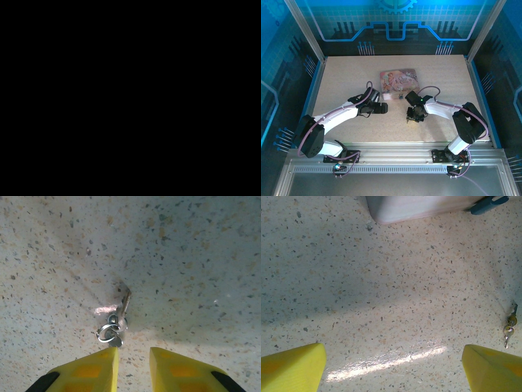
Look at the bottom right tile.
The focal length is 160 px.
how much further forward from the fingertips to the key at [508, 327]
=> 10 centimetres
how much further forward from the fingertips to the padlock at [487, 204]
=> 12 centimetres
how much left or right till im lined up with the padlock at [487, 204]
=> 9 centimetres to the right
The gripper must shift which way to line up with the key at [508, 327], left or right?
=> right
